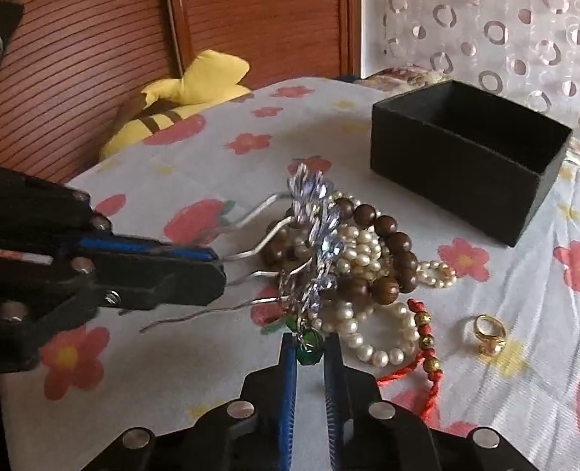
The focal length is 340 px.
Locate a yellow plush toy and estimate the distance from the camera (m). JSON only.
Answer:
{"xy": [181, 98], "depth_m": 0.651}

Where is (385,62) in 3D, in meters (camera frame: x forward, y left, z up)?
(2.022, -0.628, 1.195)

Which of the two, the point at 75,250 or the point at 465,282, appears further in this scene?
the point at 465,282

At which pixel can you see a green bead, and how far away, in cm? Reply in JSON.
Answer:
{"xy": [309, 349], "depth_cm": 11.4}

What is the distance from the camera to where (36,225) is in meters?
0.102

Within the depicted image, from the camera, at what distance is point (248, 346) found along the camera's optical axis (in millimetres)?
156

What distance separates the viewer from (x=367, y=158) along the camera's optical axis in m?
0.276

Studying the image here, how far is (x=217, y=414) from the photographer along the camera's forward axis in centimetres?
7.2

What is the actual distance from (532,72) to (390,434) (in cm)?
209.4

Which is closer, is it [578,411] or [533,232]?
[578,411]

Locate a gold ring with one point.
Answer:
[488,333]

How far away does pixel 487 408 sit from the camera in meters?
0.116

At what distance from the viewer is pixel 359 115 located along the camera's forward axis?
0.348 m

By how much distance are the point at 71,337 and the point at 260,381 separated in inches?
5.76

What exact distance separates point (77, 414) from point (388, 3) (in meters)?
2.381

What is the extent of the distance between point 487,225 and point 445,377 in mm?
110

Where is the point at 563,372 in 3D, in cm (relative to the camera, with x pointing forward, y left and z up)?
(11.9, -13.8, -6.7)

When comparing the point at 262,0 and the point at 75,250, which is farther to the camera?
the point at 262,0

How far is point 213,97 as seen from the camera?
669 millimetres

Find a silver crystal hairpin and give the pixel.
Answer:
(312, 232)

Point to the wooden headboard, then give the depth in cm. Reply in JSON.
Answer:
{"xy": [93, 29], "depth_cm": 58.5}

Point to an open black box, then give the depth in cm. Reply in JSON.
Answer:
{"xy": [468, 161], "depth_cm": 18.2}

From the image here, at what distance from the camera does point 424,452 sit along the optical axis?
0.058 meters
